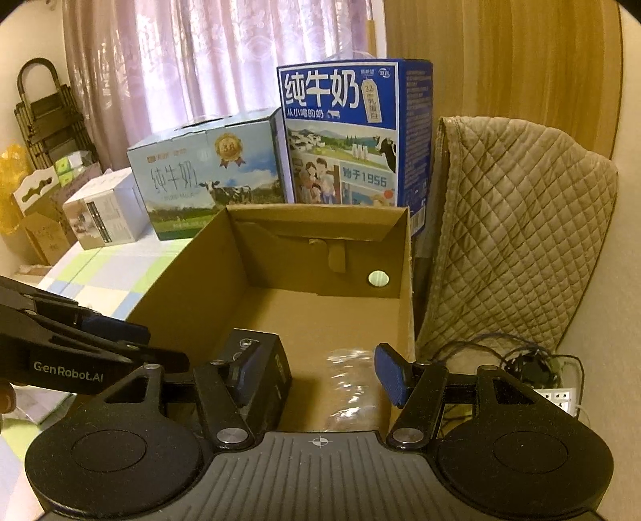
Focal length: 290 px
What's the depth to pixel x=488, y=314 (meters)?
That's 0.59 meters.

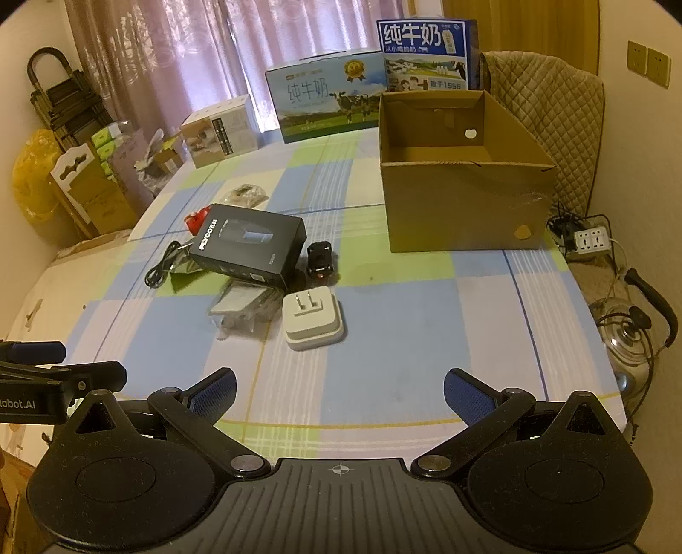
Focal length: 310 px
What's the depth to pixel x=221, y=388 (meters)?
That's 0.11 meters.

